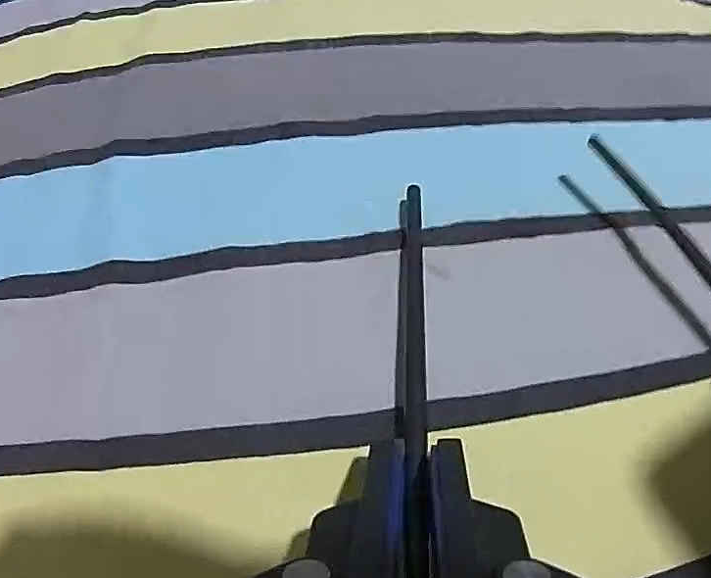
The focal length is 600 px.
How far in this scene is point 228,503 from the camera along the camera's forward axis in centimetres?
12.3

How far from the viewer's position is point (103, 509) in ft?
0.396

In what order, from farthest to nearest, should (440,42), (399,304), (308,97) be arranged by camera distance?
(440,42) → (308,97) → (399,304)

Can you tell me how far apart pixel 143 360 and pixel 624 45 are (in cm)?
22.5

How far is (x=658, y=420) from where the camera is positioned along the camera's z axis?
131 mm

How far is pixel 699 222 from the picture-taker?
0.551 feet

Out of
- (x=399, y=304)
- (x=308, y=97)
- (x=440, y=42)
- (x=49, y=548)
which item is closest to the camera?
(x=49, y=548)

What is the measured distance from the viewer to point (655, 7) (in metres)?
0.252

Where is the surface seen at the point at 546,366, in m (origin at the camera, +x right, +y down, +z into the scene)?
(0.046, 0.019, 0.141)

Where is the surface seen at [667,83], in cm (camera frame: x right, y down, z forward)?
(12.6, -8.5, 21.2)

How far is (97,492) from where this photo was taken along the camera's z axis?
0.123m

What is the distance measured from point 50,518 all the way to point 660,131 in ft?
0.737

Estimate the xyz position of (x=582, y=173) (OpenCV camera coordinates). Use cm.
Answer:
(7.2, -3.7, 18.0)

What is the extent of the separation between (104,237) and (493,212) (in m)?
0.114

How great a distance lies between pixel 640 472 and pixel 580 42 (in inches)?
7.18

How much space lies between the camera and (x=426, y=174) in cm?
17.9

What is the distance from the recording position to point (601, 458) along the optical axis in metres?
0.126

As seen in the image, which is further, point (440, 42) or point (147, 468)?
point (440, 42)

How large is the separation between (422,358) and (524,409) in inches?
1.06

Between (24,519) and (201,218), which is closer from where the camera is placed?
(24,519)

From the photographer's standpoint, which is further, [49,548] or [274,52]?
[274,52]

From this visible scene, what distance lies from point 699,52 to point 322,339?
0.222 metres

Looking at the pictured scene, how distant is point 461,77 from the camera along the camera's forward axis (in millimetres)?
209
